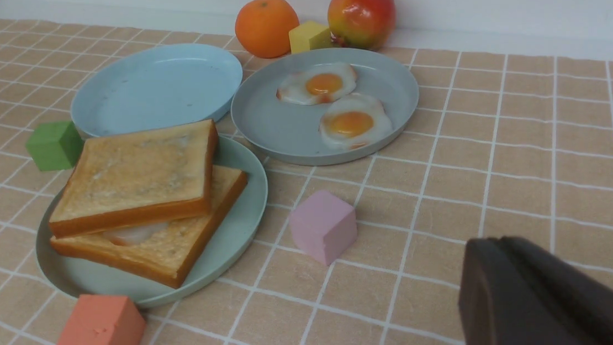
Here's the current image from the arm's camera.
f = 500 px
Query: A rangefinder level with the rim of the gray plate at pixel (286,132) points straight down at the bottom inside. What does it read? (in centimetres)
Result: 1.6cm
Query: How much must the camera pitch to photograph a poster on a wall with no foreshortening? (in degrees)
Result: 42°
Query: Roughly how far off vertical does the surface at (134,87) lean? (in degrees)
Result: 87°
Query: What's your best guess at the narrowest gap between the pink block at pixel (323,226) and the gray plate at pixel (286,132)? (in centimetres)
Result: 6.2cm
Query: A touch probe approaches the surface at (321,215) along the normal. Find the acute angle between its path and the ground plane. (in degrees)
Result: 88°
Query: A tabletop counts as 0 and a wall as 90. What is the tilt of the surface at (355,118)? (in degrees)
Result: 4°
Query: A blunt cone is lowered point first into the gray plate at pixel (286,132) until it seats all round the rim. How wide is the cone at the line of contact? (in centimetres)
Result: 17.1cm
